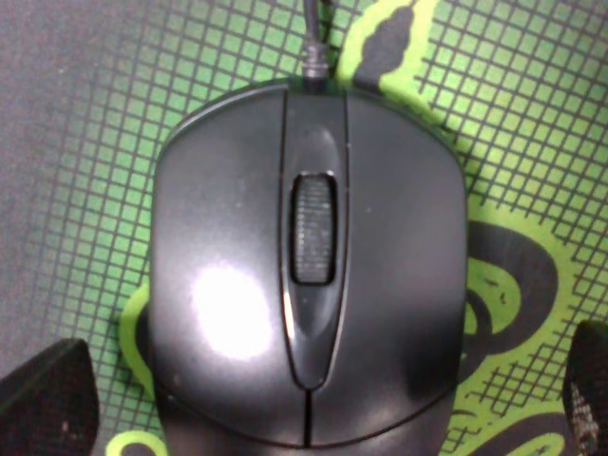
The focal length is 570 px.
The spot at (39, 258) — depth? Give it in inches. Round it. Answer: 5 in
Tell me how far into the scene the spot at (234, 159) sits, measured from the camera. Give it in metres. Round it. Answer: 0.10 m
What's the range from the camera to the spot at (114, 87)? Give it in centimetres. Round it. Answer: 12 cm
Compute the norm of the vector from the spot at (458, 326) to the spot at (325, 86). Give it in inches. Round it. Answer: 2 in
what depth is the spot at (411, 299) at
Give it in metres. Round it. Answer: 0.10 m
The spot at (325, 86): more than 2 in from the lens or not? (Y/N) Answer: Y
